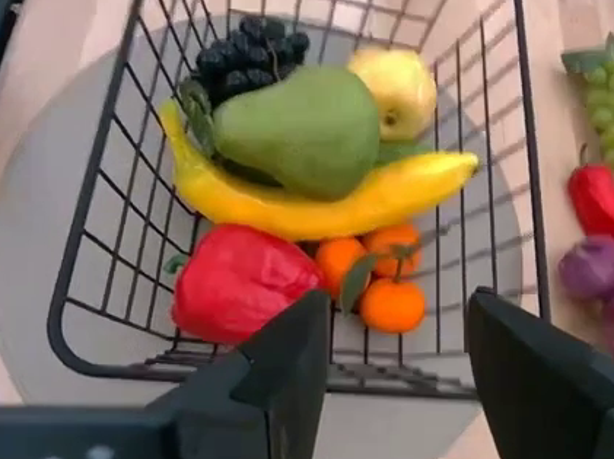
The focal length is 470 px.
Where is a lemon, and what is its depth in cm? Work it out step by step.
Position in the image: (394, 89)
Edges: (378, 46), (420, 134)
Size in the image = sqrt((420 - 378)**2 + (134 - 46)**2) = 98 px
True size ~ 7.1 cm
Distance from the camera = focal length * true size / size in the image = 470 * 7.1 / 98 = 34.1 cm
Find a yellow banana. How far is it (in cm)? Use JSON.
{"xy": [324, 220], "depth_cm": 29.5}
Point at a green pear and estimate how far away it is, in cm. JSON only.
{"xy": [301, 126], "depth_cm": 25.2}
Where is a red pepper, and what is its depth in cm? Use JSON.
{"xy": [242, 279], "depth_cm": 25.7}
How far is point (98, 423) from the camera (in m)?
0.034
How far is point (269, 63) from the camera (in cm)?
31.4
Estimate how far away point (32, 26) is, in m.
0.354
